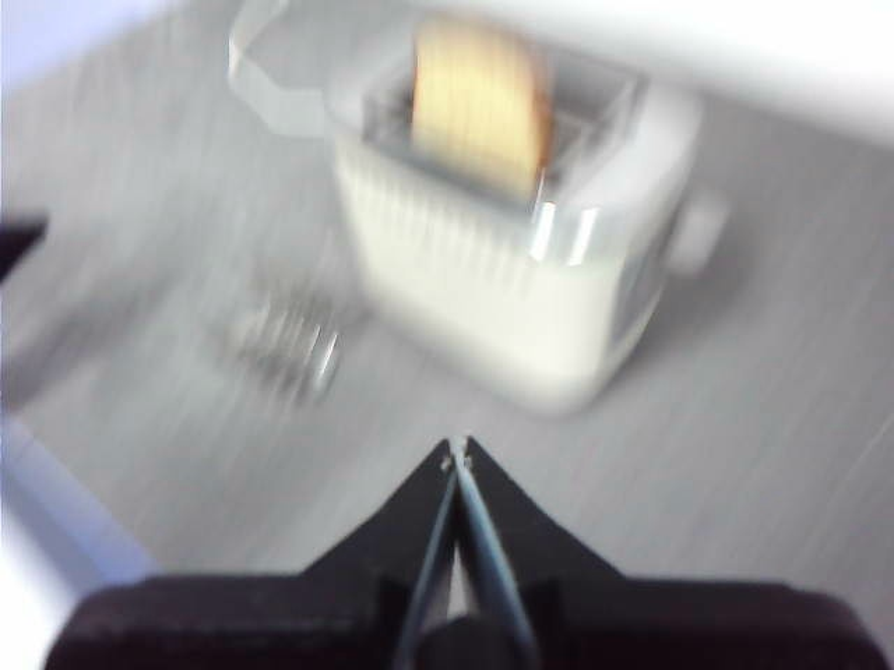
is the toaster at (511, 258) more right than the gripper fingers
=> Yes
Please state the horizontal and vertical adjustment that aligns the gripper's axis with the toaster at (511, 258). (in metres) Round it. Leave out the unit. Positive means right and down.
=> [0.03, 0.03]
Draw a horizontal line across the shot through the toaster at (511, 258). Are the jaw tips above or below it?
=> Below
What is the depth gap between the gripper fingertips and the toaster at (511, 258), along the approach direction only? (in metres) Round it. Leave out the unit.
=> 0.29
